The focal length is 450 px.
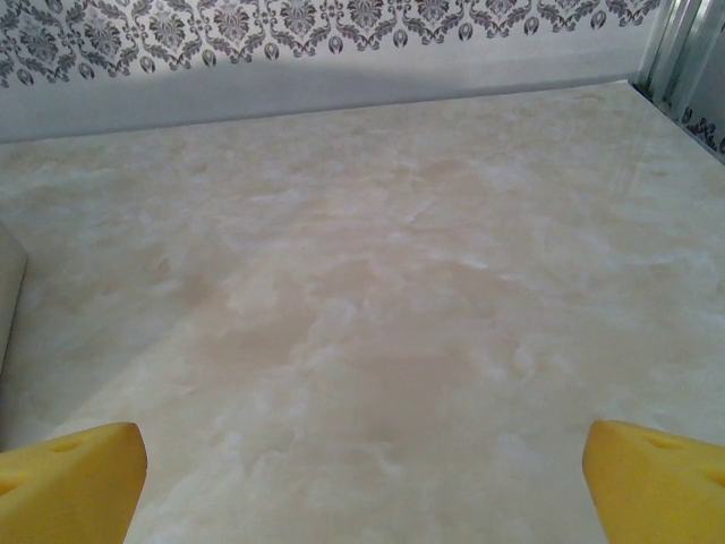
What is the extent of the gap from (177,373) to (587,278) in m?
0.213

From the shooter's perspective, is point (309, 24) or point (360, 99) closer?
point (309, 24)

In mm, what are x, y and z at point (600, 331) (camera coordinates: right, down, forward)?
(112, 26, 209)

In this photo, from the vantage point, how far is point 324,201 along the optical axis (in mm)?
304

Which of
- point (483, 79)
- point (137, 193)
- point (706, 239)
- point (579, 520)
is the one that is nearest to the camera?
point (579, 520)

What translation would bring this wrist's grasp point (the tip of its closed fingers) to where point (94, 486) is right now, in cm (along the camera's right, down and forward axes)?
(-4.7, 0.1, -1.6)

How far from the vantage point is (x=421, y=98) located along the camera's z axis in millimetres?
443

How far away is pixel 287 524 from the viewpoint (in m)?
0.161

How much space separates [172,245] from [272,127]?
0.160 metres

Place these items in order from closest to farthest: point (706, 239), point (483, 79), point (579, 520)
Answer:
point (579, 520) < point (706, 239) < point (483, 79)

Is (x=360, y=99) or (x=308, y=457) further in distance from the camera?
(x=360, y=99)

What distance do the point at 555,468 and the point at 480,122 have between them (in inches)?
11.06

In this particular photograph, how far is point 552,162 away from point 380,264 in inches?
6.18

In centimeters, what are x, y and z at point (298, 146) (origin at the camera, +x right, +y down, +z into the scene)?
(-5.2, -10.6, 36.2)

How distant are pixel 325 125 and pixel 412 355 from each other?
24.9 cm

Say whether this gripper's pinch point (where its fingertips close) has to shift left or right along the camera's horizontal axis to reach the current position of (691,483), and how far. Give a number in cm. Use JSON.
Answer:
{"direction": "right", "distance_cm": 4.9}

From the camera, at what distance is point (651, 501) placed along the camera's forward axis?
7.4 cm

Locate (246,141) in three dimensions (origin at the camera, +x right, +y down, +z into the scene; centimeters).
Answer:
(-9.9, -11.5, 37.6)

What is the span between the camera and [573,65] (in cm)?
42.5

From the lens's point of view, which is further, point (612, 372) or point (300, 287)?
point (300, 287)

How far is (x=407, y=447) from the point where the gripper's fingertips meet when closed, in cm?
9.2

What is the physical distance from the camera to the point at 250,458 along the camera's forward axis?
180 mm

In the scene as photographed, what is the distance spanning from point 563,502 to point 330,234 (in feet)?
0.610

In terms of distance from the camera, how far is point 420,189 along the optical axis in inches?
11.99

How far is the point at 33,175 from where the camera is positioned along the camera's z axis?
1.207 ft

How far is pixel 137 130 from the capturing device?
411 millimetres

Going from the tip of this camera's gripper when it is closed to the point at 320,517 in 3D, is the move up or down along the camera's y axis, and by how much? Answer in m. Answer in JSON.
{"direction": "down", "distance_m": 0.053}
